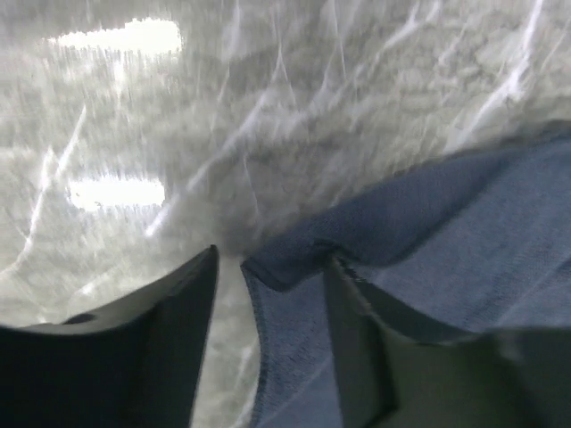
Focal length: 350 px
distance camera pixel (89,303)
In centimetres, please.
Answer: Maybe 16.6 cm.
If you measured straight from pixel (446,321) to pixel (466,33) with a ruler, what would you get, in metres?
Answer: Straight line: 0.152 m.
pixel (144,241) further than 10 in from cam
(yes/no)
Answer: No.
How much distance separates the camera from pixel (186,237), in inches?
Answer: Looks like 6.3 in.
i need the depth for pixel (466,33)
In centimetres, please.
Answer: I'd say 14.1 cm.
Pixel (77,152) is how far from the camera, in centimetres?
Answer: I'd estimate 13.7 cm.
